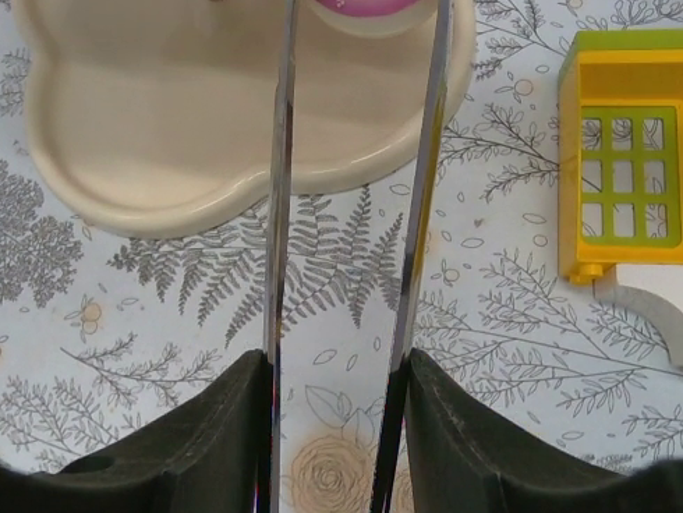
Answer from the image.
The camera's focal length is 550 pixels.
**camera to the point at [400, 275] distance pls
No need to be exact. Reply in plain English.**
The point at [400, 275] has a depth from the camera of 27 centimeters.

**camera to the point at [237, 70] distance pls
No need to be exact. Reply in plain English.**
The point at [237, 70] has a depth from the camera of 31 centimeters.

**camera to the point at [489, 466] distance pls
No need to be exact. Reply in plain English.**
The point at [489, 466] has a depth from the camera of 7 centimeters.

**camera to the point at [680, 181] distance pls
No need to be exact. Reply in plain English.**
The point at [680, 181] has a depth from the camera of 26 centimeters.

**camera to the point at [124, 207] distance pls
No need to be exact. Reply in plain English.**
The point at [124, 207] has a depth from the camera of 29 centimeters.

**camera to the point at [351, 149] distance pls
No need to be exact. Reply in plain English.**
The point at [351, 149] has a depth from the camera of 28 centimeters.

